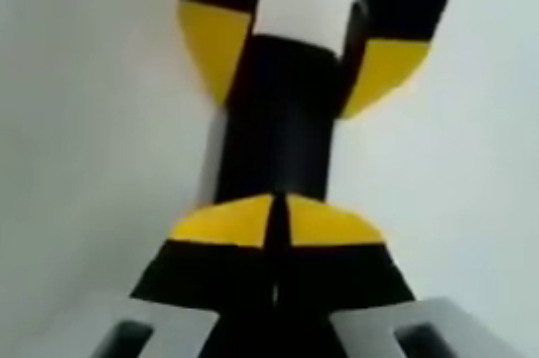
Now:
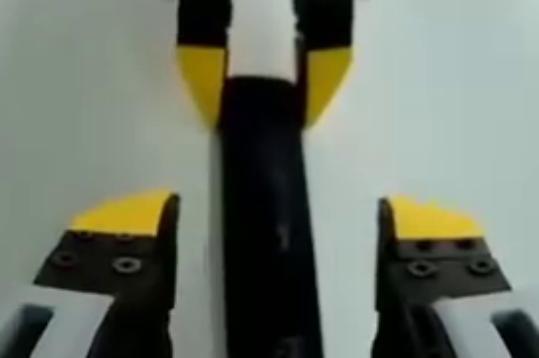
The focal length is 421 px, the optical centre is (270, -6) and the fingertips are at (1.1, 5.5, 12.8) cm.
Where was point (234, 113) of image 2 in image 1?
[249, 95]
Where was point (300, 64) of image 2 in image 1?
[352, 39]
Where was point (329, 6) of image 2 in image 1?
out of view
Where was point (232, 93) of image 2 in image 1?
[251, 67]
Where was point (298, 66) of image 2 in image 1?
[348, 39]
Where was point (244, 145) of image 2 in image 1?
[256, 131]
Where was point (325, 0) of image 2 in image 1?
out of view
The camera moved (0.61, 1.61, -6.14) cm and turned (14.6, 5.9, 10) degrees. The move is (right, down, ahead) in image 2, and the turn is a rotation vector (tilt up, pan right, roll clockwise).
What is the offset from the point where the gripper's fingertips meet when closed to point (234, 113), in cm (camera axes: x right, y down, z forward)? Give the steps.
Same point in image 1: (249, 95)
Lens distortion: small
Corrected for the turn = (249, 95) rotated by (-14.6, -5.9, -10) degrees = (231, 226)
Disparity in y = 226 - 113 = 113 px
Pixels from centre = 226 - (-6) = 232 px
Depth = (focal length * move down - pixels from centre * move ahead) / disparity = (421 * 1.61 - 232 * (-6.14)) / 113 = (677.81 - (-1424.48)) / 113 = 2102.29 / 113 = 18.6 cm
Right of the camera ~ -1.6 cm
Down from the camera ~ 5.5 cm
From the fingertips = (right, down, depth) - fingertips = (-1.6, 5.5, 18.6) - (1.1, 5.5, 12.8) = (-2.7, 0.0, 5.8) cm
Would closing now pinch that exact spot? no
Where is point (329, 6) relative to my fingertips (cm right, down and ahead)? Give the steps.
Same point in image 1: out of view, so can't triangulate
Depth by eye ~ 17.3 cm
Right of the camera = (x - centre x) * depth / focal length = (329 - 270) * 17.3 / 421 = 2.4 cm
Down from the camera = (y - centre y) * depth / focal length = (6 - (-6)) * 17.3 / 421 = 0.5 cm
From the fingertips = (right, down, depth) - fingertips = (2.4, 0.5, 17.3) - (1.1, 5.5, 12.8) = (1.3, -5.0, 4.5) cm
Would closing now pinch that exact spot? no
